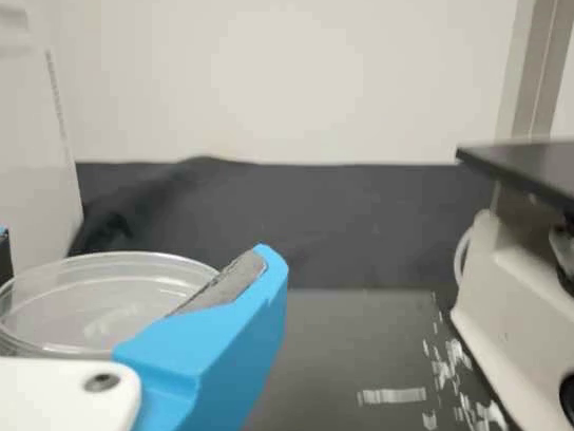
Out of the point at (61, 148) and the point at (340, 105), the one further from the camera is the point at (340, 105).
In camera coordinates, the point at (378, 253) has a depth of 64 cm.
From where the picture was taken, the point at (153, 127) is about 114 cm away.
